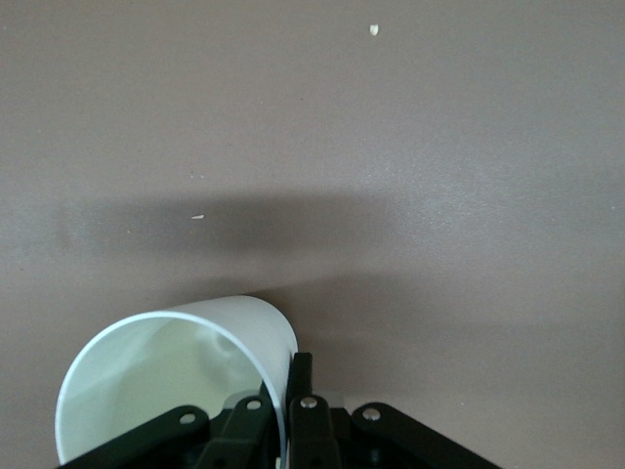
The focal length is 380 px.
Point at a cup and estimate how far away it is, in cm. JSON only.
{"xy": [196, 354], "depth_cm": 18.7}
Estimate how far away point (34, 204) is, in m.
0.200
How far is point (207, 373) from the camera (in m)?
0.189
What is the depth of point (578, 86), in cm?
17.5
